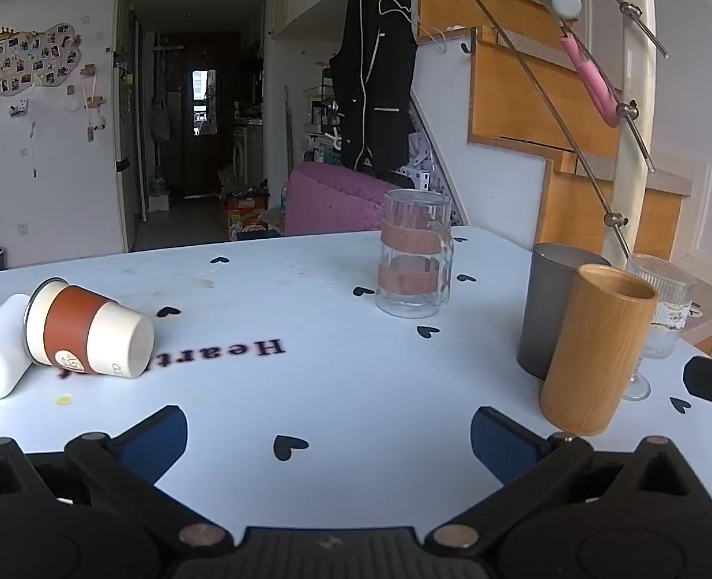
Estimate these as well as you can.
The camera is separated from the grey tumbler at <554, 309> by 13.3 inches.
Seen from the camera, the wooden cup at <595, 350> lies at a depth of 10.6 inches.
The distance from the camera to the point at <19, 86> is 75.7 inches.
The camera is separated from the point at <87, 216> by 96.1 inches.
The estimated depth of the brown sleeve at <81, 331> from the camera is 11.6 inches.
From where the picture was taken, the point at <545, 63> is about 32.4 inches away.
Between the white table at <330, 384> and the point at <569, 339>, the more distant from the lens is the white table at <330, 384>.
